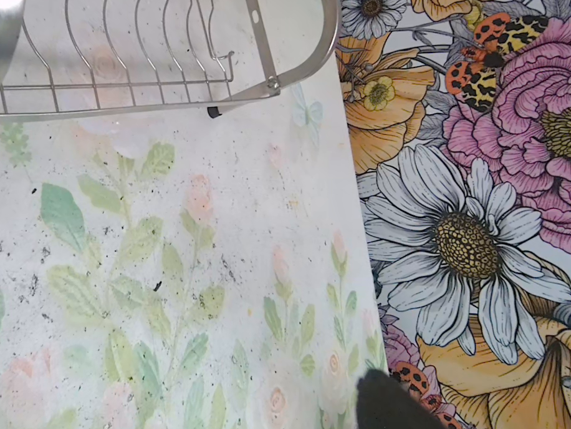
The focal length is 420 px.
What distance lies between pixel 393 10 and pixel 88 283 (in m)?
0.799

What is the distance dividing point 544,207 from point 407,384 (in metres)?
0.349

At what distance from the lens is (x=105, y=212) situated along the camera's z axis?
0.306 metres

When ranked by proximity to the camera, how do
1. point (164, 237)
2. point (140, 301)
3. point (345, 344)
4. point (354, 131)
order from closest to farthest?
point (140, 301) < point (164, 237) < point (345, 344) < point (354, 131)

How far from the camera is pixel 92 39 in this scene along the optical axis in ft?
1.016

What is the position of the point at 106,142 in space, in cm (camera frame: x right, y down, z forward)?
(-14.4, -5.3, 31.3)

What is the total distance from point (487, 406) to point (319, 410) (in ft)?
1.203

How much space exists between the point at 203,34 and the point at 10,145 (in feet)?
0.916

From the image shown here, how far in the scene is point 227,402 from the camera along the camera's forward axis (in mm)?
415

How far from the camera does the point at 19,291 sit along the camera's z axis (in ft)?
0.780

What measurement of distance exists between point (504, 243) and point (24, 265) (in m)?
0.747

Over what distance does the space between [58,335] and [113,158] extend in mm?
132

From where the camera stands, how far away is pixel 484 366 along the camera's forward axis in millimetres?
826

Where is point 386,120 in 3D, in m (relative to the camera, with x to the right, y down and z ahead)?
(0.177, -0.172, 0.883)

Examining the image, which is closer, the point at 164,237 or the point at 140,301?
the point at 140,301

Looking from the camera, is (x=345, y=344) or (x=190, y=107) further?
(x=345, y=344)

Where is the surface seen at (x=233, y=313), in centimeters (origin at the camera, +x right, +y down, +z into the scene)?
(-5.7, 9.1, 44.0)

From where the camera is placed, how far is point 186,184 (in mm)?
398

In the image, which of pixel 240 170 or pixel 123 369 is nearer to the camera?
pixel 123 369

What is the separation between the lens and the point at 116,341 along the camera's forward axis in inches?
11.99

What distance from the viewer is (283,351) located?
0.518 meters

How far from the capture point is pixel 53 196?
0.870 feet

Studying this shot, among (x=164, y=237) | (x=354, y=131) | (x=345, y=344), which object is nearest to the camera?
(x=164, y=237)
